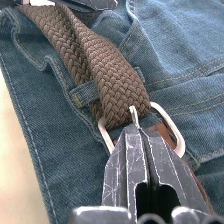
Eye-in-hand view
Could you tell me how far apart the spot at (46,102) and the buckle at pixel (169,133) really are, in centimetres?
They're about 8.1 cm apart.
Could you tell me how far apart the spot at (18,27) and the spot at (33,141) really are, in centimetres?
They're about 8.3 cm apart.
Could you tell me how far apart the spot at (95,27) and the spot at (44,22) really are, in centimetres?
They're about 4.6 cm apart.
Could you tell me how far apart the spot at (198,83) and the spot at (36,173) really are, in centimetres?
They're about 12.2 cm apart.
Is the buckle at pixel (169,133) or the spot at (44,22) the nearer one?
The buckle at pixel (169,133) is the nearer one.
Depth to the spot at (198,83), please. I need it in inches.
Somewhere near 5.2 in.
